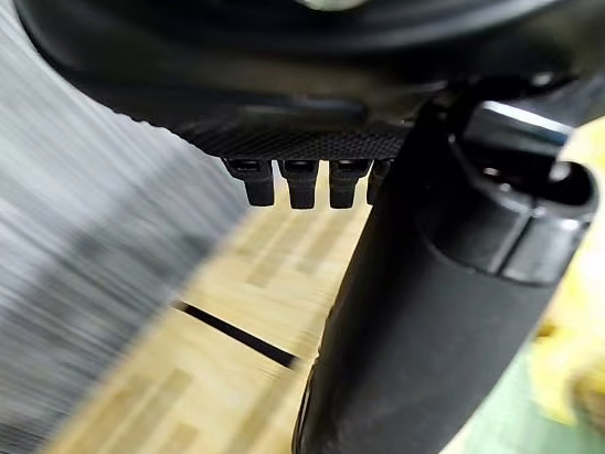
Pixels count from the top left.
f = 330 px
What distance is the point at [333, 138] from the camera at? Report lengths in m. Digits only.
0.076
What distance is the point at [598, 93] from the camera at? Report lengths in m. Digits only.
0.048
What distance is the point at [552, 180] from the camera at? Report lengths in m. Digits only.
0.053
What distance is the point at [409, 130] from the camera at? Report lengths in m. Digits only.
0.065
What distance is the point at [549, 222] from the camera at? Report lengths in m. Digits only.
0.047
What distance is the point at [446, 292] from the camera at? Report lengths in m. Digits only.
0.055
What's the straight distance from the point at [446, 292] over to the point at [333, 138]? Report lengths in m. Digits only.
0.041
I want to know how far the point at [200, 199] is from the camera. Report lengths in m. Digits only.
0.820
